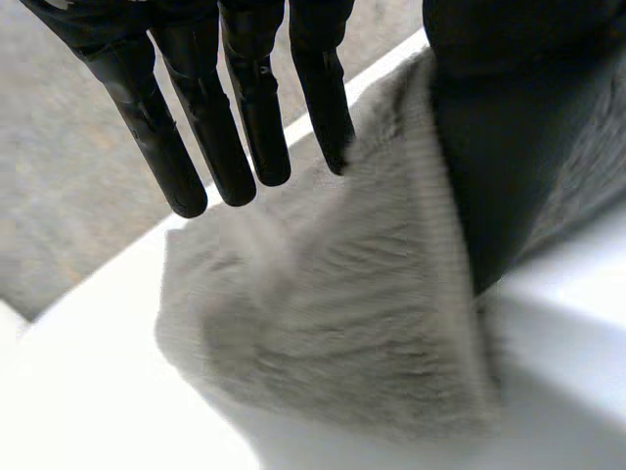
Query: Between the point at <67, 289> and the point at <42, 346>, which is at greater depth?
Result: point at <67, 289>
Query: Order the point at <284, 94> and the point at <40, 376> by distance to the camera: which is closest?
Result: point at <40, 376>
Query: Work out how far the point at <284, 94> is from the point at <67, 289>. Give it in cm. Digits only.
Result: 47.0
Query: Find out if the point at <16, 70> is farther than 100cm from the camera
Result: no
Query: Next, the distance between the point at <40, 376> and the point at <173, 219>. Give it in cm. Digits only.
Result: 29.0
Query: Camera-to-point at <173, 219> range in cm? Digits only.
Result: 58.0
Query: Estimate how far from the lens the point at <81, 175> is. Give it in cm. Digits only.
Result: 56.6
